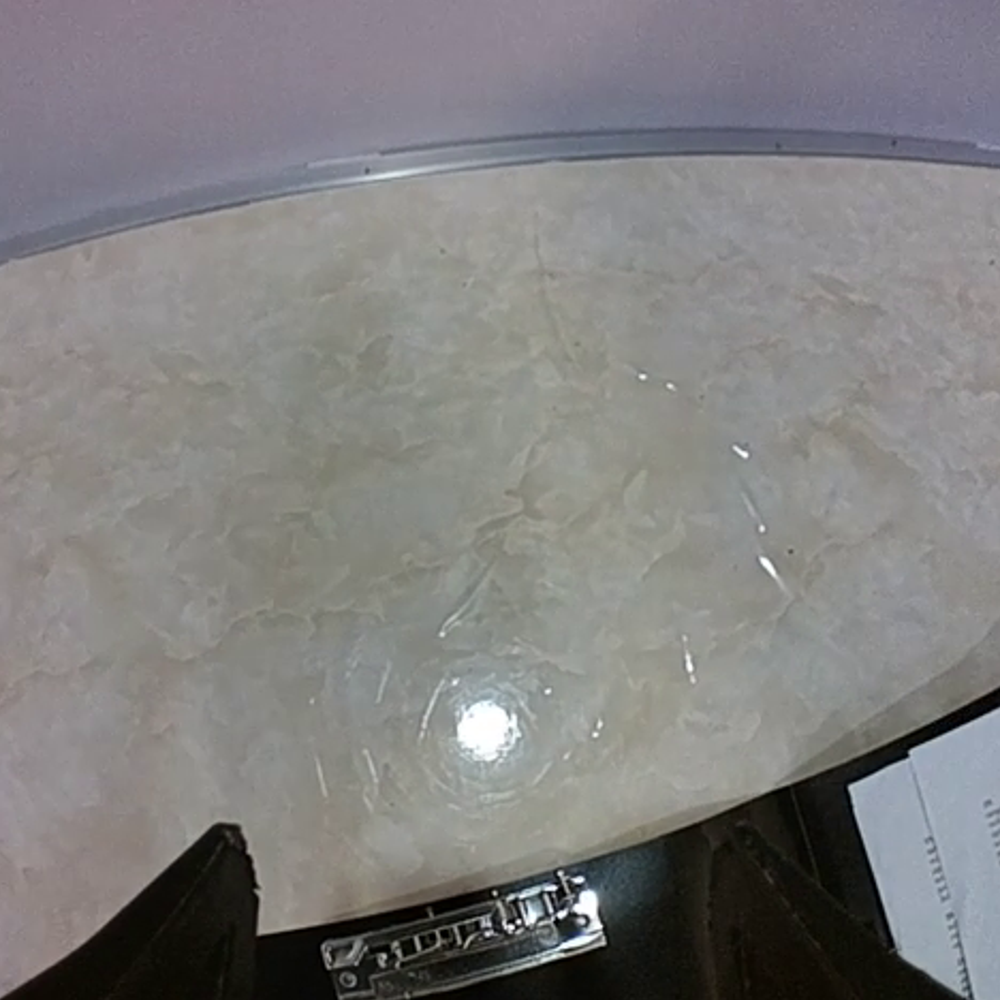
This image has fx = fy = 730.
[request] In a left-right mirrored copy of the photo, which side of the black folder is the metal clip on, left or right?
[reply] right
[request] In Hebrew reading order, which of the metal clip or the black folder would be read last?
[reply] the metal clip
